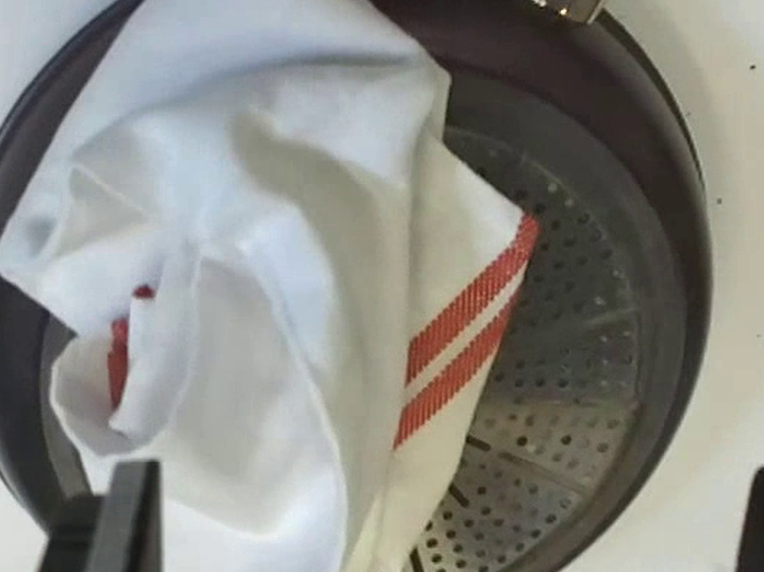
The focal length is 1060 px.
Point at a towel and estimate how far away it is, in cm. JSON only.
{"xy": [247, 149], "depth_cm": 30.0}
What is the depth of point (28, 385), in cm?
39.9
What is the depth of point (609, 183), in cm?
35.2
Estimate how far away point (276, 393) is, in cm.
33.1
